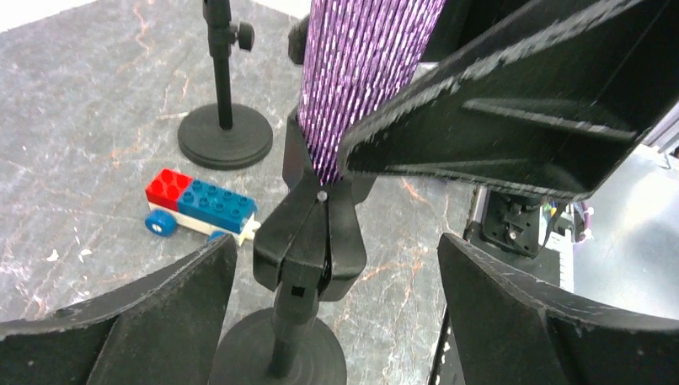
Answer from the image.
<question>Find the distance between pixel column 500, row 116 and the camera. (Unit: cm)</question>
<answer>Pixel column 500, row 116 sits about 9.7 centimetres away.</answer>
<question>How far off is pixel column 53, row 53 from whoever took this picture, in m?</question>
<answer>It's about 0.512 metres away.</answer>
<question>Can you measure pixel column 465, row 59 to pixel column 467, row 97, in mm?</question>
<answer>I get 9 millimetres.</answer>
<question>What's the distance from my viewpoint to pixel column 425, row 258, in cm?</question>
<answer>Looks like 40.1 centimetres.</answer>
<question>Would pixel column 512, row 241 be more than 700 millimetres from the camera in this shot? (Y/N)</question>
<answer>N.</answer>
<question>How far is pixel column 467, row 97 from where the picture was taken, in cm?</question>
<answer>Close to 9.0 centimetres.</answer>
